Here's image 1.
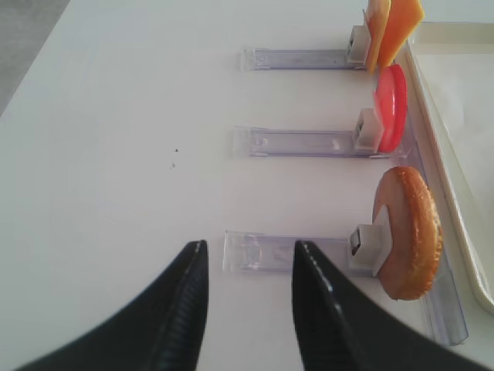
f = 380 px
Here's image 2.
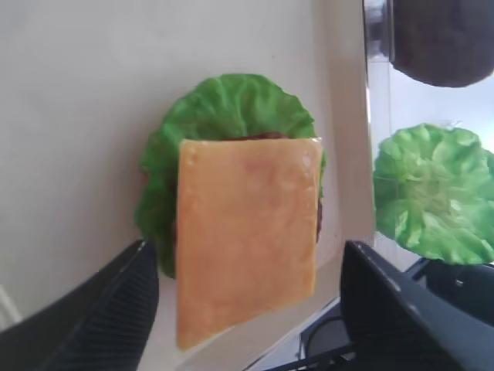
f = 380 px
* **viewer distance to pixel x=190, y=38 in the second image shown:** 20 centimeters
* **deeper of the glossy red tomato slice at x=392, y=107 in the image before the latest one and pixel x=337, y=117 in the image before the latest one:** Pixel x=337, y=117 in the image before the latest one
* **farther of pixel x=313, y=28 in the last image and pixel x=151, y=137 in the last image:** Pixel x=313, y=28 in the last image
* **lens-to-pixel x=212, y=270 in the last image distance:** 17 centimeters
